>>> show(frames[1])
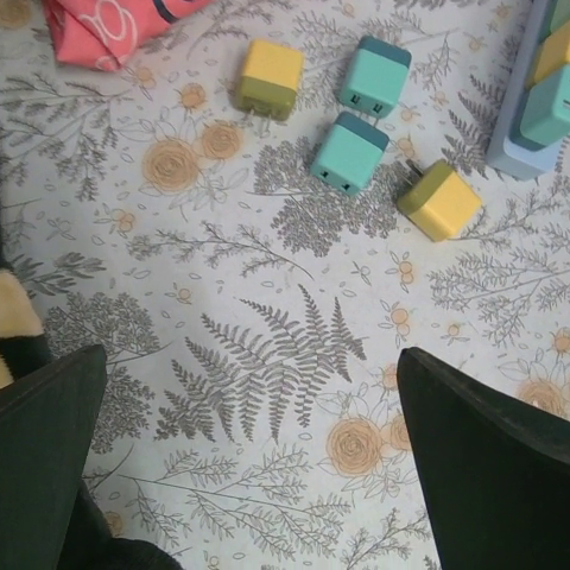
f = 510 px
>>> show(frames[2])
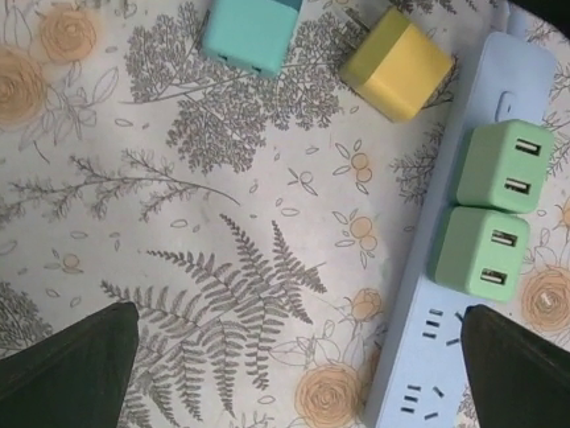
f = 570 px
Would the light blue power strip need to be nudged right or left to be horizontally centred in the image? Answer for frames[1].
left
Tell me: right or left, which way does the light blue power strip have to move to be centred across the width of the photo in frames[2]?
left
